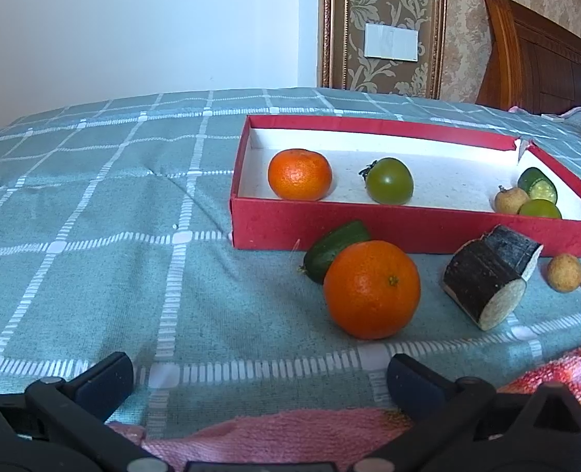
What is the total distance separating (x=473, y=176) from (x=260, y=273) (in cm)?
25.3

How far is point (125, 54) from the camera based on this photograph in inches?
28.78

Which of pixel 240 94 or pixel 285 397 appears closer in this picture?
pixel 285 397

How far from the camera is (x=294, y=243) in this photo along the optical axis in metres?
0.22

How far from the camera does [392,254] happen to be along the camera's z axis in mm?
161

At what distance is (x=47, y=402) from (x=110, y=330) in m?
0.10

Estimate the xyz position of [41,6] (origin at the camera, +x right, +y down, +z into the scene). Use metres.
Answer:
(-0.516, -0.508, 0.590)

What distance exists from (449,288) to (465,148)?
0.25m

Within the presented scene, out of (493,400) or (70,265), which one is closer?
(493,400)

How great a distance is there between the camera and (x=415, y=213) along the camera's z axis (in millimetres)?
210

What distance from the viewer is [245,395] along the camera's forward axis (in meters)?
0.14

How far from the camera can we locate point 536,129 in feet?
2.04

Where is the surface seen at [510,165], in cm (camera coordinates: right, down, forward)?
(25.1, -8.3, 38.4)

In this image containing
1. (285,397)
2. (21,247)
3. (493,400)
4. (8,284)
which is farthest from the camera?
(21,247)

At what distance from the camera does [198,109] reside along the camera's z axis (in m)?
0.50

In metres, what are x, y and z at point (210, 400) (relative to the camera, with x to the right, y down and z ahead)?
(-0.030, 0.063, 0.137)

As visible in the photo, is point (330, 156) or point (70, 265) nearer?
point (70, 265)

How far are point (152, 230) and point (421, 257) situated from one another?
171 millimetres

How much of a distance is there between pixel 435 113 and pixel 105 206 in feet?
1.70

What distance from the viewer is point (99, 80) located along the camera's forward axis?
2.405 feet

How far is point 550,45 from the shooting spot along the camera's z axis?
108.1 cm

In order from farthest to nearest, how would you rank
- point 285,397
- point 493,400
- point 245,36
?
1. point 245,36
2. point 285,397
3. point 493,400

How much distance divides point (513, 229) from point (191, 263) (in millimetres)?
188
